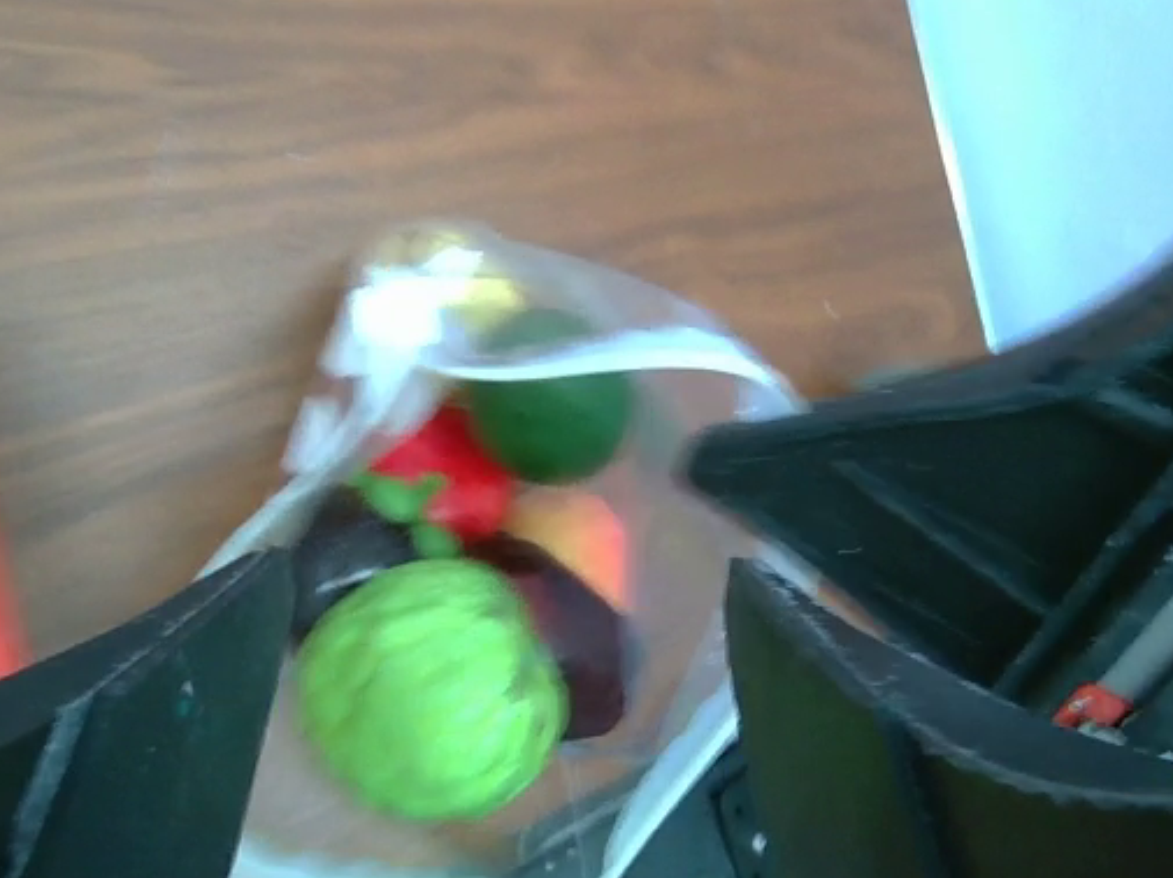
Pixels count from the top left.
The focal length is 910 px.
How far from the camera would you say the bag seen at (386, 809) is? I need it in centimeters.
24.3cm

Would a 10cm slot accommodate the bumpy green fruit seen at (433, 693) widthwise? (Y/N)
Y

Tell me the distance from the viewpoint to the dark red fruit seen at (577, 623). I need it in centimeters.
31.3cm

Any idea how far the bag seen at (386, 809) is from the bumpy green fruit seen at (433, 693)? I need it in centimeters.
3.8cm

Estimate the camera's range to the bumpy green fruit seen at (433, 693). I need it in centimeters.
23.5cm

